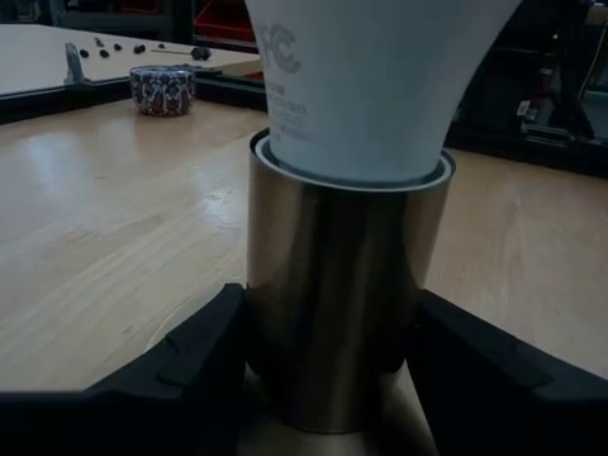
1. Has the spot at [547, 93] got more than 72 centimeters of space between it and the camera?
nope
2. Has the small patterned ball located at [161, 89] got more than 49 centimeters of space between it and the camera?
nope
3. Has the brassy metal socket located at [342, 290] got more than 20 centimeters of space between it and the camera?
nope
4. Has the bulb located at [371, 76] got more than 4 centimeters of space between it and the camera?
yep
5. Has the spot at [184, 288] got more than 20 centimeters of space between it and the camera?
nope
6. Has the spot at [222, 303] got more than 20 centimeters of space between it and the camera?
nope
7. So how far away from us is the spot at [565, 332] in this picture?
16.3 centimeters
